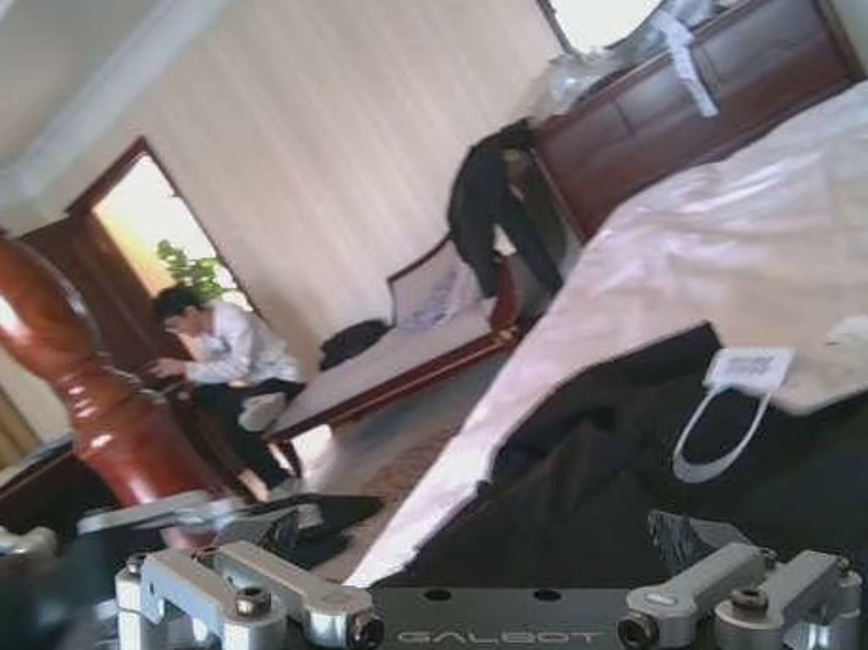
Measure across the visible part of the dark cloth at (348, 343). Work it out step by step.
Physical size: about 41.5 cm
Edge pixels: (322, 356), (387, 324)
Size in the image = sqrt((387 - 322)^2 + (356 - 324)^2) = 72 px
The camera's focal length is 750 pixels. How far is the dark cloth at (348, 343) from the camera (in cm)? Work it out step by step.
Depth = focal length * physical size / size in the image = 750 * 41.5 / 72 = 432.3 cm
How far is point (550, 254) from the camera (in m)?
3.127
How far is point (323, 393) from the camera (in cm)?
367.5
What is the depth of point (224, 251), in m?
4.509
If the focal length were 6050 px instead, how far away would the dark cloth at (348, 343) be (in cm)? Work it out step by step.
Depth = focal length * physical size / size in the image = 6050 * 41.5 / 72 = 3487.2 cm
